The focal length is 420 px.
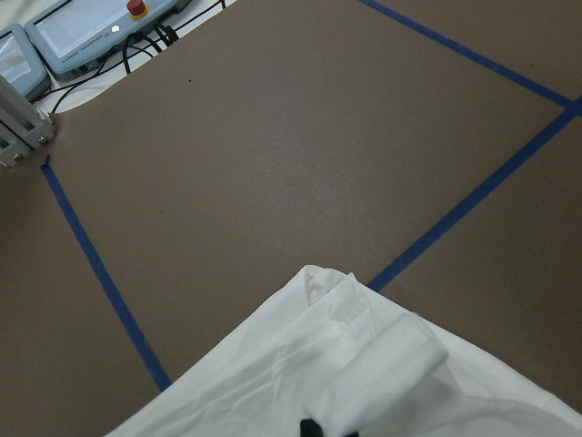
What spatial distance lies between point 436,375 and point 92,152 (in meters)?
0.404

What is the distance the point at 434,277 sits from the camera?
306 mm

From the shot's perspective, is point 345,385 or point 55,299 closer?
point 345,385

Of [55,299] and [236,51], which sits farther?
[236,51]

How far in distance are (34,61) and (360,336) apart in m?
0.741

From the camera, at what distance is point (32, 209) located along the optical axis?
437 mm

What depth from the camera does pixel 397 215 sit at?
0.337 meters

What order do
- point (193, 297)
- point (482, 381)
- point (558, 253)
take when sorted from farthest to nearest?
point (193, 297) > point (558, 253) > point (482, 381)

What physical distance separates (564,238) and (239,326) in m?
0.243

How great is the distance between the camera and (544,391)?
252 mm

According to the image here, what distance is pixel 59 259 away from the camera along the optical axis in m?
0.396

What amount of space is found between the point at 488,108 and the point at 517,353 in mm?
211

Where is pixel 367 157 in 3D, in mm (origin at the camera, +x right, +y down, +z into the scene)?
(67, -52, 373)

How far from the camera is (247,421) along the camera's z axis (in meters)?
0.279

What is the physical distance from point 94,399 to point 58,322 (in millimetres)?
81

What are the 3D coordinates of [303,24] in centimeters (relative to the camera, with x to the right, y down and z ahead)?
(1.3, -22.5, 49.0)

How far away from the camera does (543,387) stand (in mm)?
257

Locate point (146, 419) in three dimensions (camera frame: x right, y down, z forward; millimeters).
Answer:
(-102, 141, 294)

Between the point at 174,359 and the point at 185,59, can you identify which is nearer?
the point at 174,359

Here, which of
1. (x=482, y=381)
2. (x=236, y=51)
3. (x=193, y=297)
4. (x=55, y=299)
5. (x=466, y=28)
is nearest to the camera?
(x=482, y=381)

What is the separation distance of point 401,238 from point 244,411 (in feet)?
0.555

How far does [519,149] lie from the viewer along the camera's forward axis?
34.3cm

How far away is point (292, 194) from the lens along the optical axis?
371mm
